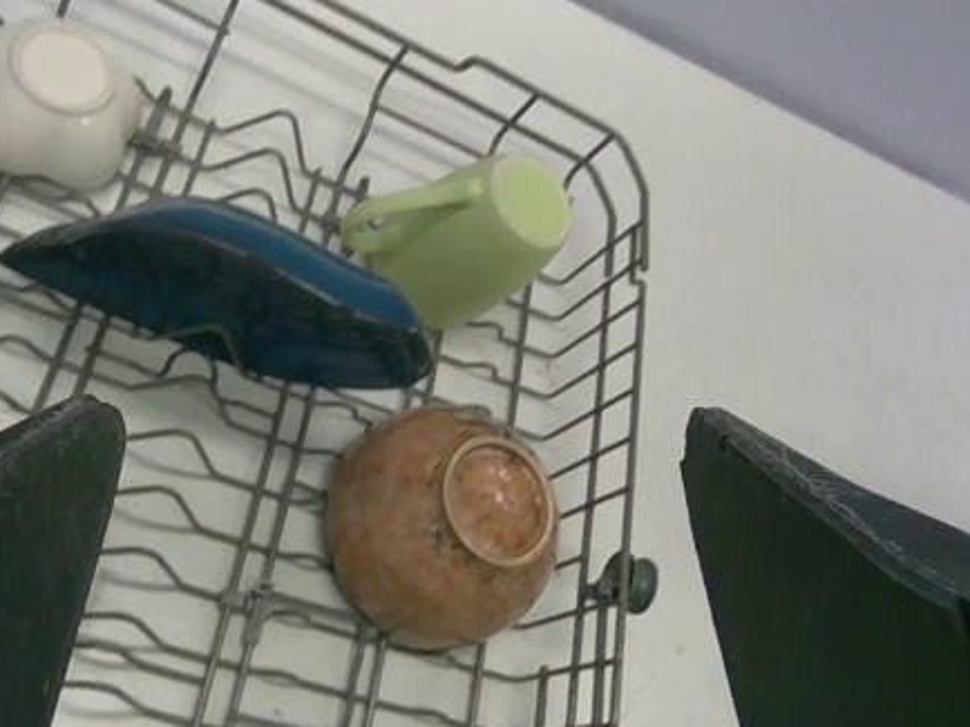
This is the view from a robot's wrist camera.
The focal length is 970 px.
Operator: Give an estimate of the distance between the green mug @ x=466, y=235 and the tiny cream dish @ x=36, y=74. Measure in m. Answer in JSON.
Robot: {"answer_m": 0.233}
Operator: I need the actual distance from the dish rack @ x=255, y=723 to the brown bowl @ x=439, y=517, not the on-screen one. Measure in m. Answer in JSON.
Robot: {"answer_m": 0.128}
Operator: Teleop here, how wide is the brown bowl @ x=439, y=517 so I can set the jaws in m? Answer in JSON.
Robot: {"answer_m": 0.114}
